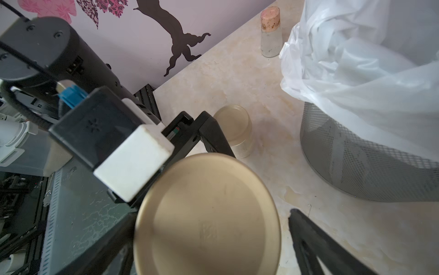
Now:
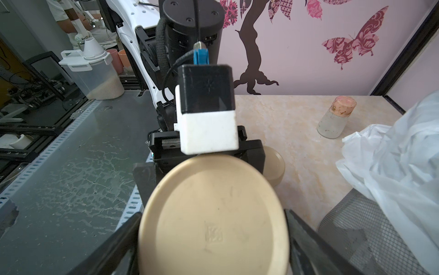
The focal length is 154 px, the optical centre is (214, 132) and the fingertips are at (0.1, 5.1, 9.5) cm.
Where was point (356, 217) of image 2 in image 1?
[316, 118]
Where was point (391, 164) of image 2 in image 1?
[311, 65]
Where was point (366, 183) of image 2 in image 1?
[302, 93]
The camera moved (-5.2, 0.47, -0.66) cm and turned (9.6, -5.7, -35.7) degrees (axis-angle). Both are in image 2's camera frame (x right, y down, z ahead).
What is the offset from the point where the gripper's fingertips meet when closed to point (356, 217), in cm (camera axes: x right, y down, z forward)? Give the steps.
In image 1: (316, 118)
Lens distortion: small
Without the rotation = (316, 118) rotated by (-9.6, 5.7, 35.7) degrees = (322, 216)
Disparity in x = 322 - 356 = -34 px
Pixels from centre = 322 - 214 = 108 px
Depth = (focal length × move right - pixels from centre × move ahead) / disparity = (154 × (-5.2) - 108 × (-0.66)) / (-34) = (-800.8 - (-71.28)) / (-34) = -729.52 / (-34) = 21.5 cm
Right of the camera ≈ 19.9 cm
Down from the camera ≈ 11.1 cm
From the fingertips = (right, down, depth) - fingertips = (19.9, 11.1, 21.5) - (0.1, 5.1, 9.5) = (19.8, 6.0, 12.0) cm
If I closed now, would that point be between the fingertips? no
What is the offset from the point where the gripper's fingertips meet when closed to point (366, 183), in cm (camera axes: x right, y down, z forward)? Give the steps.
In image 1: (302, 93)
Lens distortion: small
Without the rotation = (302, 93) rotated by (-9.6, 5.7, 35.7) degrees = (322, 183)
Disparity in x = 322 - 366 = -44 px
Pixels from centre = 322 - 214 = 108 px
Depth = (focal length × move right - pixels from centre × move ahead) / disparity = (154 × (-5.2) - 108 × (-0.66)) / (-44) = (-800.8 - (-71.28)) / (-44) = -729.52 / (-44) = 16.6 cm
Right of the camera ≈ 16.5 cm
Down from the camera ≈ 5.1 cm
From the fingertips = (right, down, depth) - fingertips = (16.5, 5.1, 16.6) - (0.1, 5.1, 9.5) = (16.4, 0.0, 7.1) cm
If I closed now, would that point be between the fingertips? no
